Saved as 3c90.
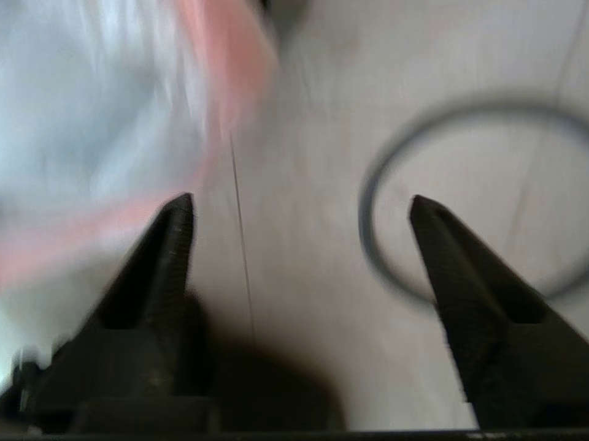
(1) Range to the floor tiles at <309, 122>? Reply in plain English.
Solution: I'd say 0.373 m.
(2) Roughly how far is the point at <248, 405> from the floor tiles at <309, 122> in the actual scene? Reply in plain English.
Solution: My estimate is 0.385 m.
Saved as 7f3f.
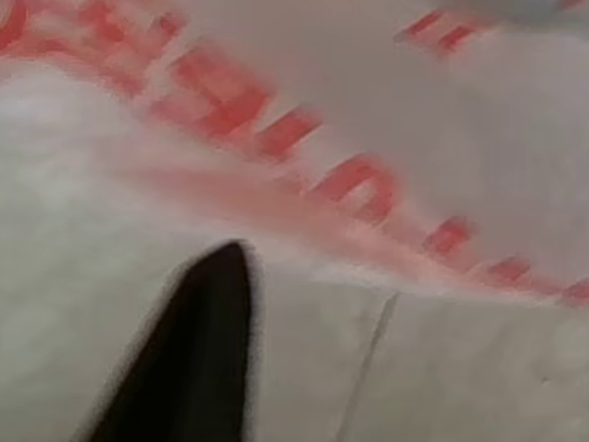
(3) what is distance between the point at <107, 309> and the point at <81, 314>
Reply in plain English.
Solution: Approximately 0.013 m.
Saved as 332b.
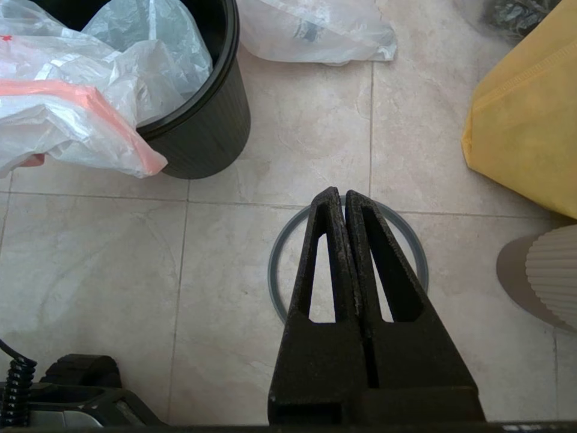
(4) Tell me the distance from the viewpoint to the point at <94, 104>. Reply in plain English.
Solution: Depth: 0.315 m.
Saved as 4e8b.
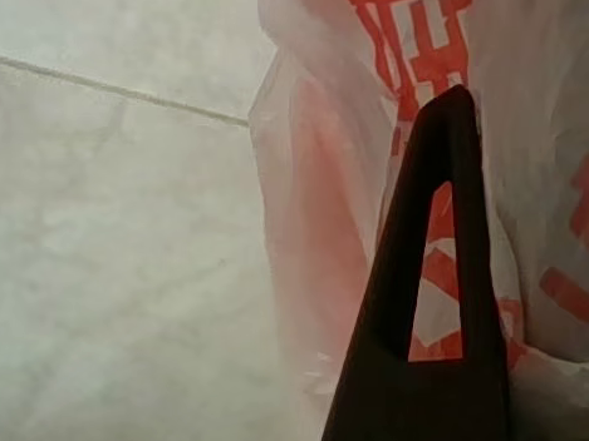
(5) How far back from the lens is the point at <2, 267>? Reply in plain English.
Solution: 0.418 m or so.
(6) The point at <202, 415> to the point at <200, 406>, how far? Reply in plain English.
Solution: Roughly 0.007 m.
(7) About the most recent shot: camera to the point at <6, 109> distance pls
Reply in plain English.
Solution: 0.370 m, roughly.
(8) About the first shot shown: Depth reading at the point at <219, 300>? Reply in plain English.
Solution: About 0.543 m.
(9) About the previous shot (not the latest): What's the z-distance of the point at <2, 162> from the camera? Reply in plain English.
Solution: About 0.351 m from the camera.
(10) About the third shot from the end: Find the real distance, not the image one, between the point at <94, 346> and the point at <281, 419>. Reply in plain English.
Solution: It comes to 0.115 m.
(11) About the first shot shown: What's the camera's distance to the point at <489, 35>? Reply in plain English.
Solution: Estimated at 0.306 m.
